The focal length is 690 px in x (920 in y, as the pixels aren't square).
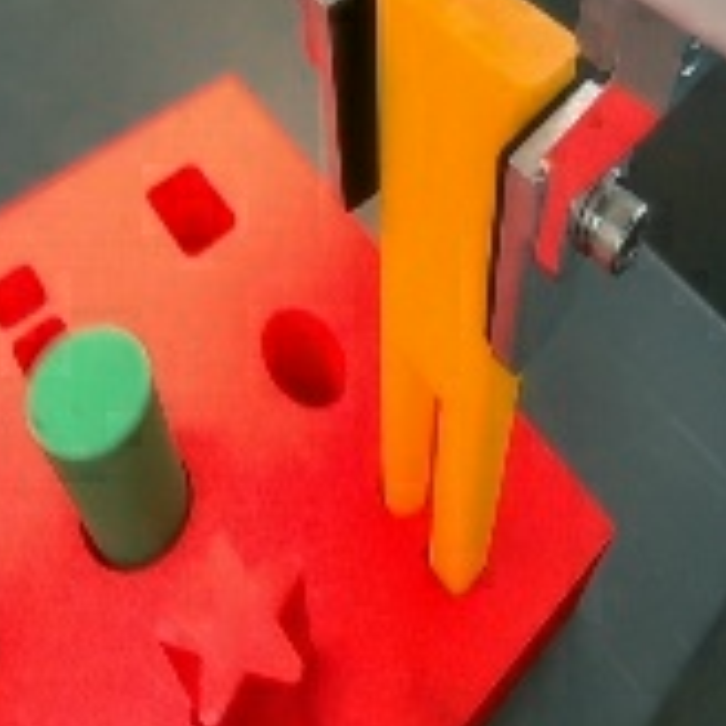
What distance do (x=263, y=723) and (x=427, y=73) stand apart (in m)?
0.13

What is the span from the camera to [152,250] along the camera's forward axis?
278 millimetres

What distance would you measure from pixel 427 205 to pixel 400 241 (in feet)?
0.05

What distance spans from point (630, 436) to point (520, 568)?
0.11 m

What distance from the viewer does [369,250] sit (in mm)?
279

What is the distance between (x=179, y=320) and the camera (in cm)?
26.3

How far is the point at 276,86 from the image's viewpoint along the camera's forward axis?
1.308ft

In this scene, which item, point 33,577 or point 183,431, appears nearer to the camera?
point 33,577

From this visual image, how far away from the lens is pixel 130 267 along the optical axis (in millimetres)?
274

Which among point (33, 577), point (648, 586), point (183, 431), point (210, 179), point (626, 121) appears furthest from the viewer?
point (210, 179)

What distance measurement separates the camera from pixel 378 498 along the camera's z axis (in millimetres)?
231

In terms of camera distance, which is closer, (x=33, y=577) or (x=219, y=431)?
(x=33, y=577)

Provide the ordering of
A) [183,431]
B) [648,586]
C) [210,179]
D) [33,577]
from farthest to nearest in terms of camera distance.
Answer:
[210,179]
[648,586]
[183,431]
[33,577]

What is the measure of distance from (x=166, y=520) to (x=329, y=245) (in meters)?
0.11

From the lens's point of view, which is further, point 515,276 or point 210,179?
point 210,179

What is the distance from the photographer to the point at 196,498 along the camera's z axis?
0.23 meters

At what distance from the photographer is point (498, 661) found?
0.21 metres

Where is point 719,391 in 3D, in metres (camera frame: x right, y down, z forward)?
(0.165, 0.010, 0.309)

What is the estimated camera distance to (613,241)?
0.10 m

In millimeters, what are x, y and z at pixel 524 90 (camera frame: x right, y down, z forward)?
(25, -32, 107)

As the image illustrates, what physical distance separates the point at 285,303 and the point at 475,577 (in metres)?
0.11

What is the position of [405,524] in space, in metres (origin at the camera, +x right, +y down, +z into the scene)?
(0.014, 0.040, 0.227)

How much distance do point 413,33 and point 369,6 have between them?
16 mm
